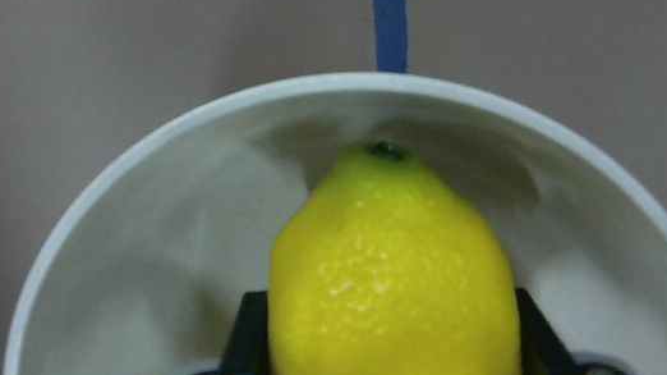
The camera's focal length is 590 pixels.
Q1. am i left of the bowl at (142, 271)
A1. nope

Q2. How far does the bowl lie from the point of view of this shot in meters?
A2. Looking through the camera, the bowl is about 0.158 meters away.

